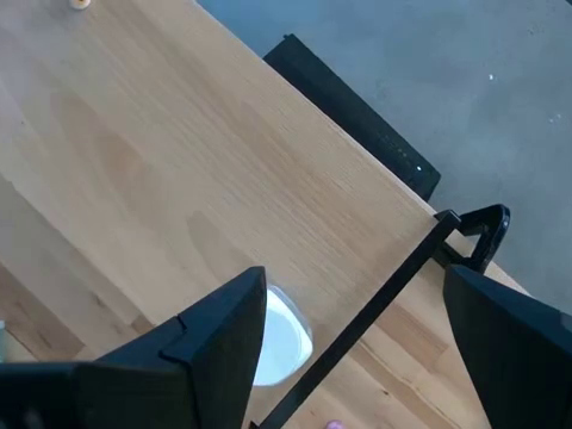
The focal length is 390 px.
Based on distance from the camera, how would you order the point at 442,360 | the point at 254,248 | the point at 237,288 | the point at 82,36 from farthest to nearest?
the point at 442,360 → the point at 82,36 → the point at 254,248 → the point at 237,288

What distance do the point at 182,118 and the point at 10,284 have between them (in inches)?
11.76

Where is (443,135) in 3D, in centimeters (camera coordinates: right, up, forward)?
(55.0, 27.6, 129.1)

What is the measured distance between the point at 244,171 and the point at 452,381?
1.080 ft

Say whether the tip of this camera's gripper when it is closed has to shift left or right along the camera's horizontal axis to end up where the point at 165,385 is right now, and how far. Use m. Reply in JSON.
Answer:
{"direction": "left", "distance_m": 0.038}

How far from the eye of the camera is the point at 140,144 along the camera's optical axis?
1.001 feet

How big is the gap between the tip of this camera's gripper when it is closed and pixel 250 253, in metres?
0.186

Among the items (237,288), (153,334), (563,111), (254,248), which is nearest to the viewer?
(153,334)

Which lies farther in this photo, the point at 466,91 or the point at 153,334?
the point at 466,91

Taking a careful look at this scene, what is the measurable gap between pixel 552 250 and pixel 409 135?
62.8cm

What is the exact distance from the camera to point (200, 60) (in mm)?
312

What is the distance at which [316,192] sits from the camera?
29.1 centimetres

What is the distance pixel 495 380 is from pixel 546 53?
5.478ft

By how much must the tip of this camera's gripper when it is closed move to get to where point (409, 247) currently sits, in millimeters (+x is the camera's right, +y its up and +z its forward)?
(71, -6, 173)

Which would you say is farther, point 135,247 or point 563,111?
point 563,111

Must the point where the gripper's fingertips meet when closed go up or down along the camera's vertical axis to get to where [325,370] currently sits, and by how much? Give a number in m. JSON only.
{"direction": "down", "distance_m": 0.086}

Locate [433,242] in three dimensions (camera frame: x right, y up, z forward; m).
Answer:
(0.109, -0.021, 0.275)

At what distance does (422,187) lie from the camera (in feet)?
2.737

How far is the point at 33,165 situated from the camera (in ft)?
1.001

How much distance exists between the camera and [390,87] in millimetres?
1323

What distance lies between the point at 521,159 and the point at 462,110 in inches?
10.50

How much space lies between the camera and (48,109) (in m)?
0.313

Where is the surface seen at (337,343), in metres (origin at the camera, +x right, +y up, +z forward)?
(0.034, -0.085, 0.249)

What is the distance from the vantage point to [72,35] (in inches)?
12.74

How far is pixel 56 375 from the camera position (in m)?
0.037

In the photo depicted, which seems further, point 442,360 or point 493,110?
point 493,110

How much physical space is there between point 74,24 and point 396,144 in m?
0.674
